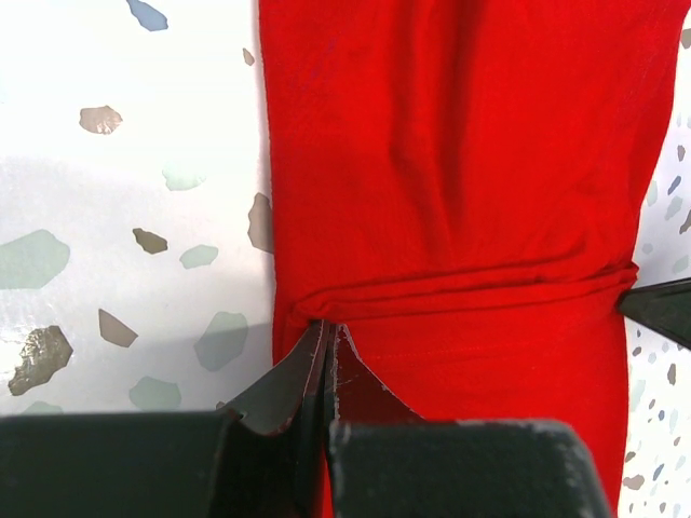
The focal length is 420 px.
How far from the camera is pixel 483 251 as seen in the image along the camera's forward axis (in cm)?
18.1

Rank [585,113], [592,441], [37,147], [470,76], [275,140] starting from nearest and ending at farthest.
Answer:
[37,147], [275,140], [470,76], [585,113], [592,441]

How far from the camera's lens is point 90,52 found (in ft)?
0.362

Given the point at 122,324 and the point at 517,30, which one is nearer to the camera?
the point at 122,324

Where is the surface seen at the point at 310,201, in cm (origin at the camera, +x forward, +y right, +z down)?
(14.3, -1.4, -2.1)

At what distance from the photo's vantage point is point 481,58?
163mm

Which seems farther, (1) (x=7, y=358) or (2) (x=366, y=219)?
(2) (x=366, y=219)

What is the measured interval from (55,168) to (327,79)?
8.4 cm

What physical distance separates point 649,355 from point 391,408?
0.928 feet

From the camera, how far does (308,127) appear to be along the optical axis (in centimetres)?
13.9

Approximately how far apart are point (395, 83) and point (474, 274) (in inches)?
3.29

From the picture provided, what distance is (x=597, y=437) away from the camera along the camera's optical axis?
24.6cm

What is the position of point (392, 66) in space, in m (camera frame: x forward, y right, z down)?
(0.150, 0.014, -0.070)

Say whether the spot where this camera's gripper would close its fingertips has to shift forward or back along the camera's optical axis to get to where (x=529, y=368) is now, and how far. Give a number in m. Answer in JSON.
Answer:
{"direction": "forward", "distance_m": 0.056}

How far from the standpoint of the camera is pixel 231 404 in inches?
3.21

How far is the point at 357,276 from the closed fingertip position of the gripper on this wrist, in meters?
0.023

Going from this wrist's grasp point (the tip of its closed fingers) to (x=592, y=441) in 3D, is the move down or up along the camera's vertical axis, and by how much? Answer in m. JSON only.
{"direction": "down", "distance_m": 0.081}

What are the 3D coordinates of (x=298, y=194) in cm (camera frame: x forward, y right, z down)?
(14.1, -1.8, -2.3)

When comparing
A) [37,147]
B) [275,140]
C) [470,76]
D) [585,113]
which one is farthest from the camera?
[585,113]

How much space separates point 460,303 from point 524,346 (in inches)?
1.87

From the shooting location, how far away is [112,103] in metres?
0.114

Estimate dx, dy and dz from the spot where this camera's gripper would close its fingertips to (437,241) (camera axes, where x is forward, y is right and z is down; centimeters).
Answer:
(2.0, 4.2, -3.3)

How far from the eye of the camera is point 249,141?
5.25 inches

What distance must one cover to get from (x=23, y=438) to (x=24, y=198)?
10.2 cm

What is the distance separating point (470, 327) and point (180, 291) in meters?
0.118

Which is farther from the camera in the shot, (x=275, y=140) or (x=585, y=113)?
(x=585, y=113)

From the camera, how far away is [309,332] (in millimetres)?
131
